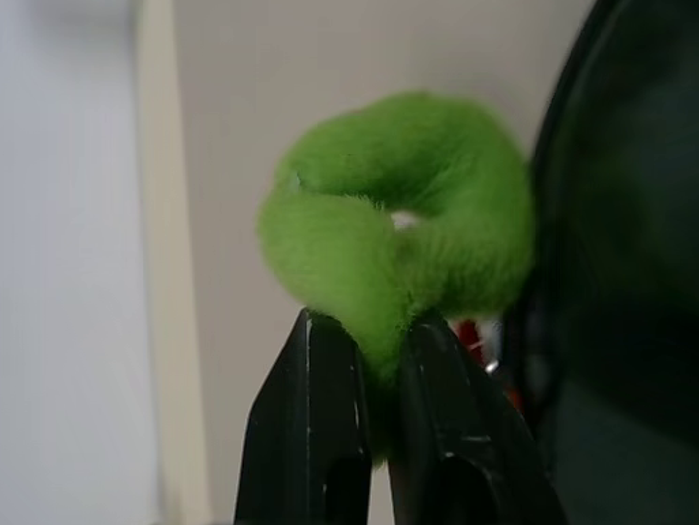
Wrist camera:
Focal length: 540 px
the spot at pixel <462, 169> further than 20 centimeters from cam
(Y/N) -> N
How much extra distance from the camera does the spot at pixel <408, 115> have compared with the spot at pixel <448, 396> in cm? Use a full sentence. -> Behind the spot at pixel <448, 396>, at a greater camera distance, sits the spot at pixel <408, 115>, by 3.1 centimeters.
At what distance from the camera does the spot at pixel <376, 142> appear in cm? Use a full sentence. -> Seen from the camera, the spot at pixel <376, 142> lies at a depth of 9.5 centimeters.
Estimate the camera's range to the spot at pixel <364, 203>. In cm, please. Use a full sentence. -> Looking through the camera, the spot at pixel <364, 203> is about 8.9 centimeters away.
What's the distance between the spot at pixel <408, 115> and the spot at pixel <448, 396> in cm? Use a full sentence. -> Measured point to point, the spot at pixel <408, 115> and the spot at pixel <448, 396> are 5.4 centimeters apart.
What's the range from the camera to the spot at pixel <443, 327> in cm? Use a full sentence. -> The camera sees the spot at pixel <443, 327> at a depth of 7.8 centimeters.
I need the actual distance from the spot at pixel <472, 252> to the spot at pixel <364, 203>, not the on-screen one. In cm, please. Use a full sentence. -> The real-world distance between the spot at pixel <472, 252> and the spot at pixel <364, 203> is approximately 2.1 centimeters.
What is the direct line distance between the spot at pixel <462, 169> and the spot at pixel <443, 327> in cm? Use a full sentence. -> Between the spot at pixel <462, 169> and the spot at pixel <443, 327>, the distance is 3.6 centimeters.
